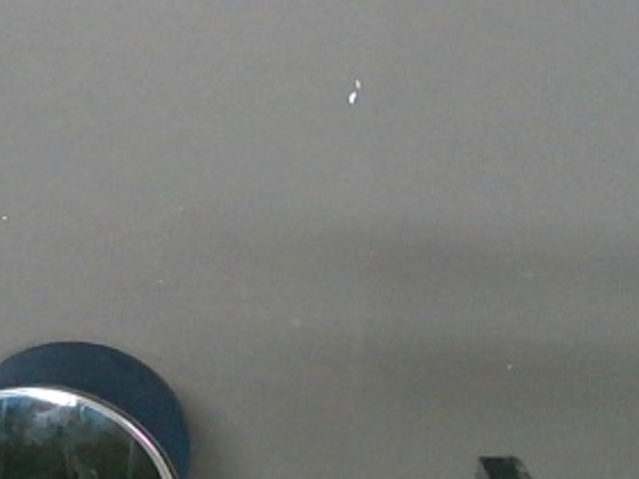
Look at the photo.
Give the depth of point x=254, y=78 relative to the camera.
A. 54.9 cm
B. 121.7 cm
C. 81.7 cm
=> A. 54.9 cm
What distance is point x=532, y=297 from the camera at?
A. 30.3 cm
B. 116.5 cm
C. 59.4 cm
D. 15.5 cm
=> C. 59.4 cm
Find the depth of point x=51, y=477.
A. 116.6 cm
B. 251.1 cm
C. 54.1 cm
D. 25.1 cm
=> C. 54.1 cm
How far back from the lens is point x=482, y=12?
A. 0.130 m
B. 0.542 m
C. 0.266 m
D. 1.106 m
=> B. 0.542 m
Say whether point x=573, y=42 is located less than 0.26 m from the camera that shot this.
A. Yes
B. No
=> B. No
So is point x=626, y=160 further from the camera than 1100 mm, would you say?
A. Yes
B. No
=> B. No
